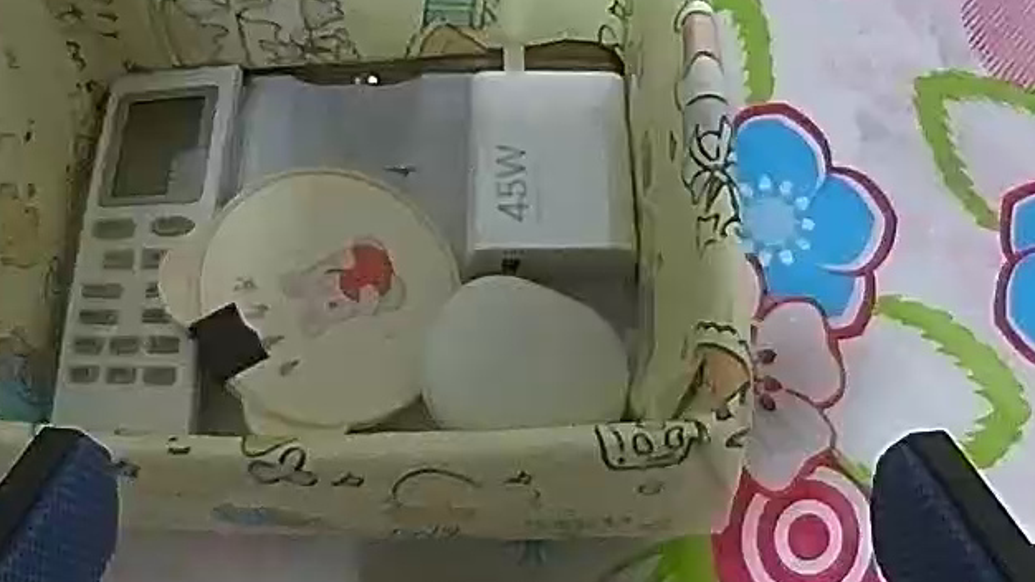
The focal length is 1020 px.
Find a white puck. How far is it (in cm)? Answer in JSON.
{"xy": [526, 357], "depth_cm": 25.5}
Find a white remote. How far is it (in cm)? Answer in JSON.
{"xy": [146, 242], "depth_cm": 27.6}
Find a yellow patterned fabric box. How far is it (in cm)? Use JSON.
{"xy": [336, 493], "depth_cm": 18.6}
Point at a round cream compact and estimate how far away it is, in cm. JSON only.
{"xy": [336, 283], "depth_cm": 26.7}
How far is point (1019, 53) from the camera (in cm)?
32.3
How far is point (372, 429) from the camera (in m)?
0.261
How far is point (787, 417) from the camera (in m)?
0.271
